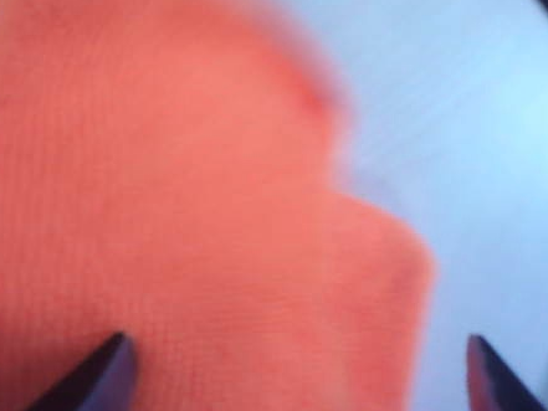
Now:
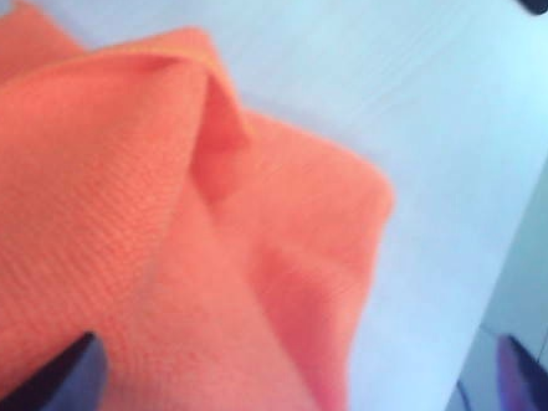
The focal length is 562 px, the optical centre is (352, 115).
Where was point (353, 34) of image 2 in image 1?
[369, 55]
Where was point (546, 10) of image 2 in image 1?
out of view
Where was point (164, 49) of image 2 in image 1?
moved
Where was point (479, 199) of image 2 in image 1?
[514, 290]
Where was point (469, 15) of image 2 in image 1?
[510, 48]
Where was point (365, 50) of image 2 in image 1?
[383, 78]
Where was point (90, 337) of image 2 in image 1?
on the gripper
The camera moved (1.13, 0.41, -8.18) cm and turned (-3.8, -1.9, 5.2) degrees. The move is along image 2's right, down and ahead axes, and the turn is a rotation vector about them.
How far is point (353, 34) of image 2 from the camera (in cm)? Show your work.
Match in image 1: (369, 55)
Lens distortion: small
With the camera's turn undone = (369, 55) rotated by (3.8, 1.9, -5.2) degrees = (381, 15)
Disparity in x = 381 - 353 = 28 px
Pixels from centre = 381 - 352 = 29 px
Depth = (focal length * move right - pixels from centre * move ahead) / disparity = (562 * 1.13 - 29 * (-8.18)) / 28 = (635.06 - (-237.22)) / 28 = 872.28 / 28 = 31.2 cm
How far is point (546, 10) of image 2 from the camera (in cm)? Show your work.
Match in image 1: out of view, so can't triangulate
Depth ≈ 41.1 cm
